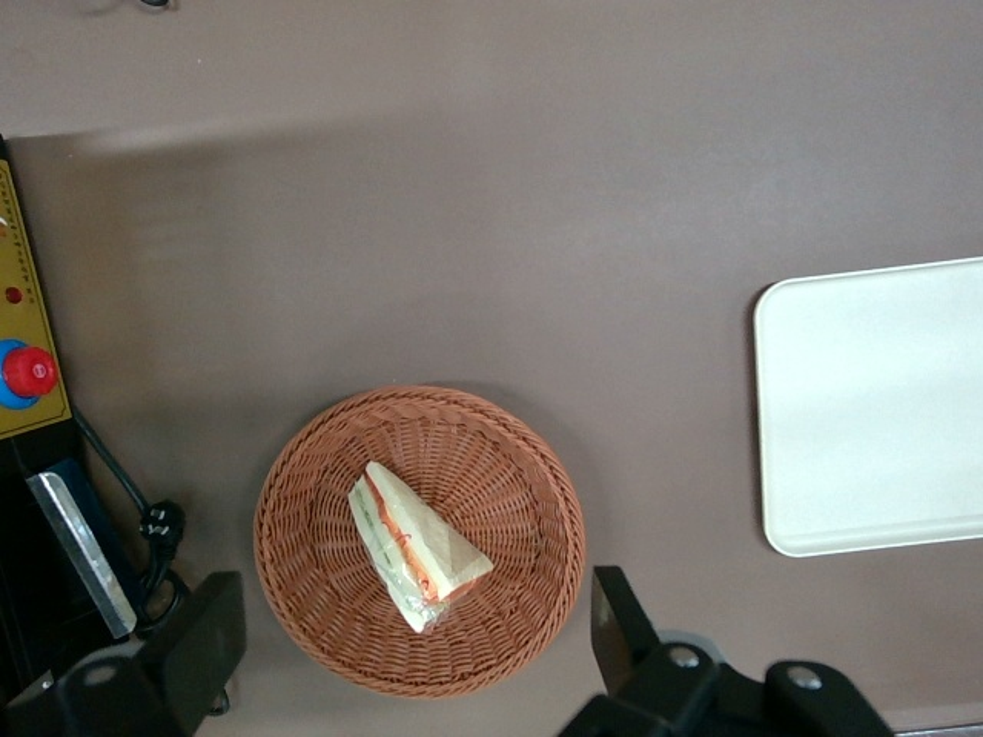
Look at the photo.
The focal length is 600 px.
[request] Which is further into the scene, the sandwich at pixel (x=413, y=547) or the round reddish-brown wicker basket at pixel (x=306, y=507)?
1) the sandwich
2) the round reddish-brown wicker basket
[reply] 2
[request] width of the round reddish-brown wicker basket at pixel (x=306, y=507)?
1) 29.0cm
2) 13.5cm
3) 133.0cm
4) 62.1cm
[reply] 1
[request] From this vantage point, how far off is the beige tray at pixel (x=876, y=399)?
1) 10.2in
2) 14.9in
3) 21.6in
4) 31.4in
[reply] 3
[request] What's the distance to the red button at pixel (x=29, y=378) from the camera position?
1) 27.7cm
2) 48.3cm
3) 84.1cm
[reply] 2
